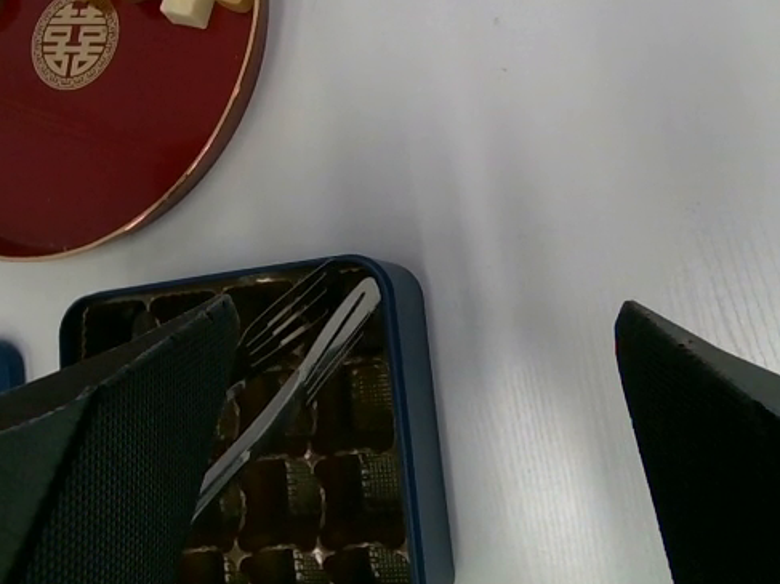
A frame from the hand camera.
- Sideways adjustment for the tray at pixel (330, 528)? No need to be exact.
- 5 cm to the left
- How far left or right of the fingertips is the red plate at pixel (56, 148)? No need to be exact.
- 25 cm to the left
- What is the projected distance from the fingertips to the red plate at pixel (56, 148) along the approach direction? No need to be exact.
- 22 cm
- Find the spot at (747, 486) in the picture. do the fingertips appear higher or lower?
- higher
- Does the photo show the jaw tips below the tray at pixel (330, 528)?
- no
